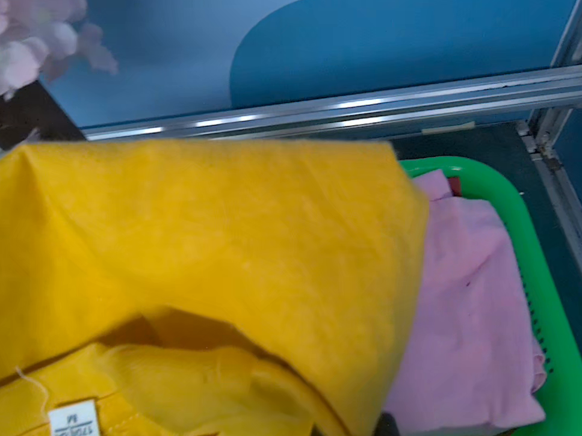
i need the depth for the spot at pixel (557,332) 29.4 cm
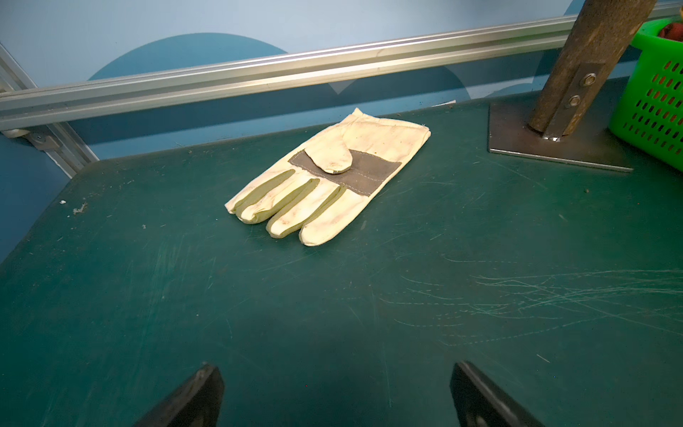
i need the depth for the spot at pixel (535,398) 14.0 cm
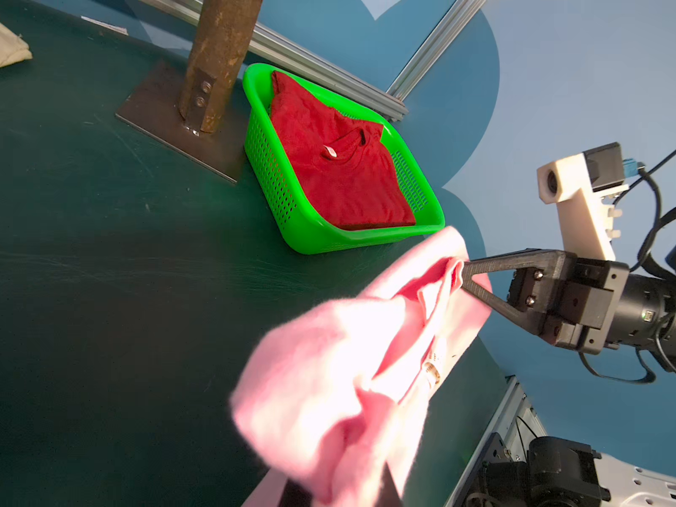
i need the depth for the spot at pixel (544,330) 21.5 cm
